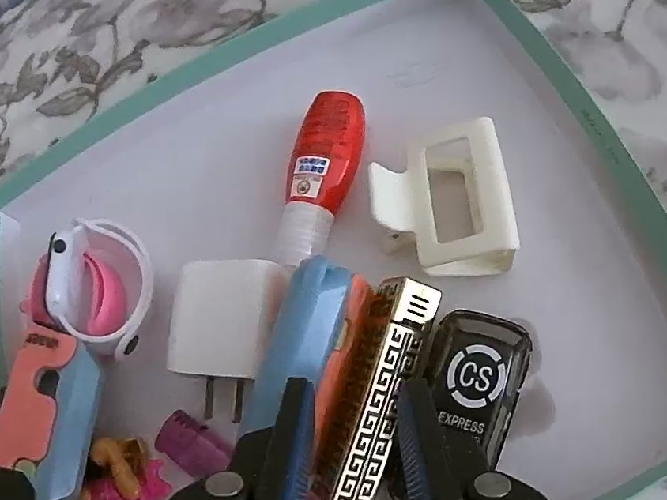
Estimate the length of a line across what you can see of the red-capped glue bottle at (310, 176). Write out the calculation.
Actual span ≈ 2.5 cm
Endpoints: (288, 170), (349, 189)
Span in pixels = √((349 - 288)² + (189 - 170)²) = 64 px
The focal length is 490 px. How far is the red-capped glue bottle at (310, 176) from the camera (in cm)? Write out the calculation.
Distance from the camera = focal length · actual span / span in pixels = 490 · 2.5 / 64 = 19.1 cm
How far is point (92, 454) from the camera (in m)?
0.161
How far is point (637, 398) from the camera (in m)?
0.149
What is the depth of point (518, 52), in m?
0.194
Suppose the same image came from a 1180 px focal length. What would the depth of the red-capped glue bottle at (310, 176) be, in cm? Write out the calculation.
Distance from the camera = focal length · actual span / span in pixels = 1180 · 2.5 / 64 = 46.1 cm
